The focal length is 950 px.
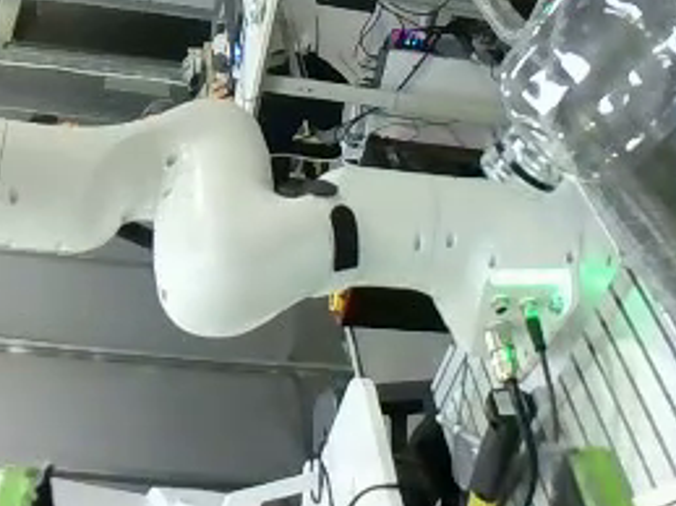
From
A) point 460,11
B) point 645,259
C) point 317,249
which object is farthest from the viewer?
point 460,11

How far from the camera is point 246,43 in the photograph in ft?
7.624

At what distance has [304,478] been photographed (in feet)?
3.945

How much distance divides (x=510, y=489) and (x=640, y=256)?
0.581 meters

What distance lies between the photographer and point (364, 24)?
244.8cm

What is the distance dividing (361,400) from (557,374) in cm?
30.7

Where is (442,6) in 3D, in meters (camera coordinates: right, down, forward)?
(0.266, -0.615, 2.281)

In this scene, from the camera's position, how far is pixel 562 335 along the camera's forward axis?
861 mm

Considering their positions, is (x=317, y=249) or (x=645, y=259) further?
(x=317, y=249)

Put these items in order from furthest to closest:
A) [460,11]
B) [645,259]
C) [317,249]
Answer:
[460,11] > [317,249] > [645,259]

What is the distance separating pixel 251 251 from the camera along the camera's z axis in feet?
2.584

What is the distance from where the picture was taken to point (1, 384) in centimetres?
346.9

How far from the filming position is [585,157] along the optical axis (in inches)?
17.17

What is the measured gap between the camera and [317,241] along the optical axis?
0.823m

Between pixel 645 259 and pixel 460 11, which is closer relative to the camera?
pixel 645 259

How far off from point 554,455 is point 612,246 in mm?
213

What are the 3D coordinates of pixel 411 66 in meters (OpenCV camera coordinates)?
(0.194, -0.488, 2.418)

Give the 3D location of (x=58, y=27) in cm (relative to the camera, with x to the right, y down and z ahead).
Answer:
(-163.5, -131.9, 521.2)

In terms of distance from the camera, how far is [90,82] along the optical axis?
192.25 inches

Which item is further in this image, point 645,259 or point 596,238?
point 596,238

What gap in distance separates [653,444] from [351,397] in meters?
0.488

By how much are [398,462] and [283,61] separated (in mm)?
1570

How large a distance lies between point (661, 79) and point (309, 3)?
199.2 cm
